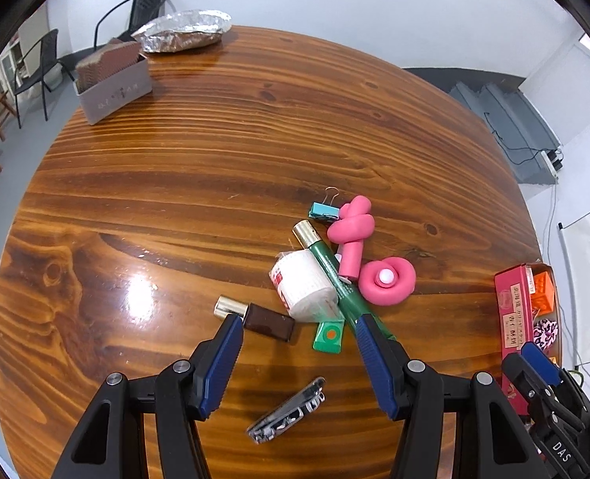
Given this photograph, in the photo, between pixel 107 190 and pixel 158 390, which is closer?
pixel 158 390

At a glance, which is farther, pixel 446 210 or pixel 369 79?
pixel 369 79

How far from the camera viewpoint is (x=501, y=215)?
33.9 cm

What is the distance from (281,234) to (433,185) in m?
0.237

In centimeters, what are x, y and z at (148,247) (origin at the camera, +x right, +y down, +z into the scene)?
(-12.7, 0.5, 18.3)

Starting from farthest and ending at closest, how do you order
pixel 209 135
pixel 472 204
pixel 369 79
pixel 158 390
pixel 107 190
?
pixel 369 79 > pixel 472 204 > pixel 209 135 > pixel 107 190 > pixel 158 390

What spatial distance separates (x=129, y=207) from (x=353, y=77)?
43.0 cm

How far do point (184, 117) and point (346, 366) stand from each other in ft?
1.051

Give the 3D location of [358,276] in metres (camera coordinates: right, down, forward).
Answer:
(0.049, 0.028, 0.180)

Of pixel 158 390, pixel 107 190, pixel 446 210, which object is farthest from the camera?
pixel 446 210

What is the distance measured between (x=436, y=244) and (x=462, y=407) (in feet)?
0.773

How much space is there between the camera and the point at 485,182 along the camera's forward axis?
36.4 centimetres

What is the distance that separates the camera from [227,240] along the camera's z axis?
0.663ft

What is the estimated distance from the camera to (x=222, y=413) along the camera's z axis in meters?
0.145

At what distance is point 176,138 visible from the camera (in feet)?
0.770

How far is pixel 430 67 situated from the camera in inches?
49.00

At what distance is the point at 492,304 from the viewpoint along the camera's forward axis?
0.814 ft

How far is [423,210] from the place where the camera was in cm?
27.3

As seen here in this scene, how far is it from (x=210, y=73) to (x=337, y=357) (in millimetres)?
414

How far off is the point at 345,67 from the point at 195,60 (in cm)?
28.6

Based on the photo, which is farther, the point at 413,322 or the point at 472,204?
the point at 472,204

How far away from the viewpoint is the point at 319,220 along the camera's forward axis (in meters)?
0.229

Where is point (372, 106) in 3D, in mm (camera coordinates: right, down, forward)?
(125, -222, 345)
